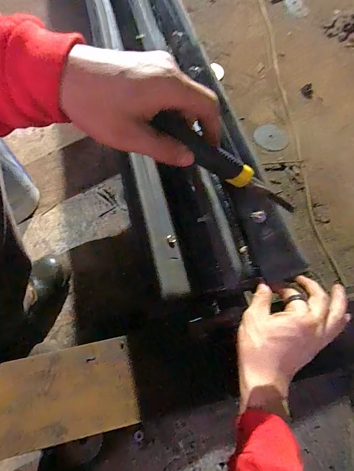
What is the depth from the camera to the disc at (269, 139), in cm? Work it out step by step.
Edge pixels: (253, 138), (288, 138)
Physical size parallel to the image plane ≈ 10.3 cm
Size in the image = 288 - 253 = 35 px
Focal length ≈ 270 px
Depth = focal length × physical size / size in the image = 270 × 10.3 / 35 = 79.5 cm
